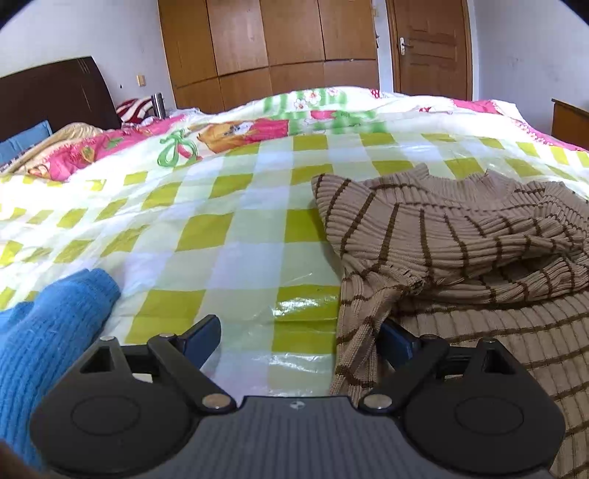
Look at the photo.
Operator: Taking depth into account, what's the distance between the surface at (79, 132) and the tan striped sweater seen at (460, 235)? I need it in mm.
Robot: 1145 mm.
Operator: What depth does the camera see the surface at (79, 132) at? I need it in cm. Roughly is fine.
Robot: 69 cm.
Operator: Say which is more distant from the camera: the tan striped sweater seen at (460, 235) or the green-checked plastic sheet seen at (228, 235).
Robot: The green-checked plastic sheet.
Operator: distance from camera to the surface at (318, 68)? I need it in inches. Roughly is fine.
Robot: 68 in.
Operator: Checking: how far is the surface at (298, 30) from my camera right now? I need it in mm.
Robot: 1532 mm.
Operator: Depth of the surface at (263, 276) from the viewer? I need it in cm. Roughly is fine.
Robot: 21 cm.
